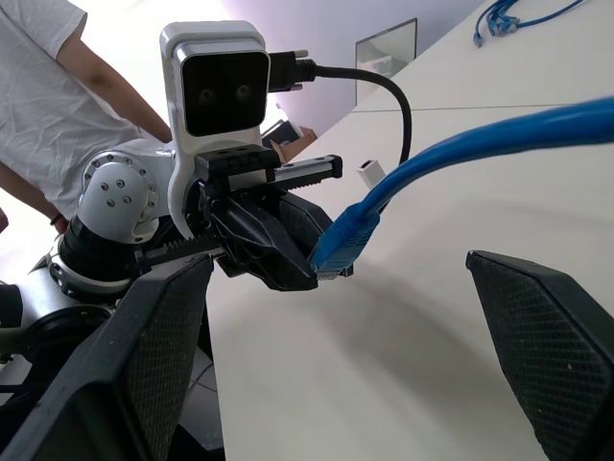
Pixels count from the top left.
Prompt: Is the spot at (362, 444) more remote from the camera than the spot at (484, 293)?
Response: Yes.

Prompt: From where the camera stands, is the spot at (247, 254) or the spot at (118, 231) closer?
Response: The spot at (247, 254).

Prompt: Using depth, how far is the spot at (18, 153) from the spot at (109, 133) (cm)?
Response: 22.2 cm.

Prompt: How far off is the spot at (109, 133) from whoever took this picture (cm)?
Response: 92.0 cm.

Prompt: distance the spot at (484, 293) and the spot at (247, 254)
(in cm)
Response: 9.1 cm.

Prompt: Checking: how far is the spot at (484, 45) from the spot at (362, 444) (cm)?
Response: 58.7 cm.

